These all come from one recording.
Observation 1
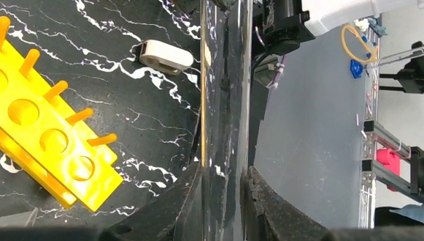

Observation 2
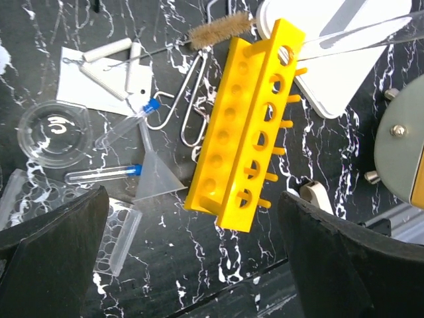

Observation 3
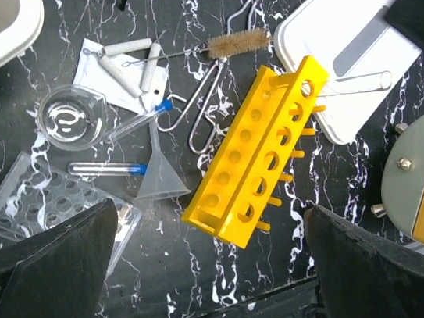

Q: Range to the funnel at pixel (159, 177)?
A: Its depth is about 37 cm.
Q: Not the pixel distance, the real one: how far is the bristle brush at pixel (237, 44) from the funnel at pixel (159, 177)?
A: Just about 19 cm.
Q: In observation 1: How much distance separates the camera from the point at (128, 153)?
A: Somewhere near 40 cm.
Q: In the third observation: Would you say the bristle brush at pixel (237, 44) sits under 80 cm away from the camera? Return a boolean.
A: True
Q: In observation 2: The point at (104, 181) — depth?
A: Roughly 32 cm from the viewpoint.
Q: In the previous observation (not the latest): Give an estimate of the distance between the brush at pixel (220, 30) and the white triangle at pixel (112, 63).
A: It's about 14 cm.
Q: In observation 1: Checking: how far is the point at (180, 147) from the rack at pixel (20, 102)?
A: Estimated: 23 cm.
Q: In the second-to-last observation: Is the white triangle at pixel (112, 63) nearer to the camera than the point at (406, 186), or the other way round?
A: The white triangle at pixel (112, 63) is nearer.
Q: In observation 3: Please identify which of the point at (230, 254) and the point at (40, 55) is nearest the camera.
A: The point at (40, 55) is closer.
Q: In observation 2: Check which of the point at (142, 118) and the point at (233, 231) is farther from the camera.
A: The point at (233, 231) is further.
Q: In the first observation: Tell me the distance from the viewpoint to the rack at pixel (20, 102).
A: The depth is 26 cm.
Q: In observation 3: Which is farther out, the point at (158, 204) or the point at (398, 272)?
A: The point at (158, 204), it's more distant.
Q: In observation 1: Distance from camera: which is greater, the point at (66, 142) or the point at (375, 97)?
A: The point at (375, 97) is the farther one.
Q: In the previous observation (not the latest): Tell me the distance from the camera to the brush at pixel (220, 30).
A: About 35 cm from the camera.
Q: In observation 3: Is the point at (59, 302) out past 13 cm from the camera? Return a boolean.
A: False
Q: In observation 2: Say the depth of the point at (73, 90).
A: Roughly 29 cm from the viewpoint.
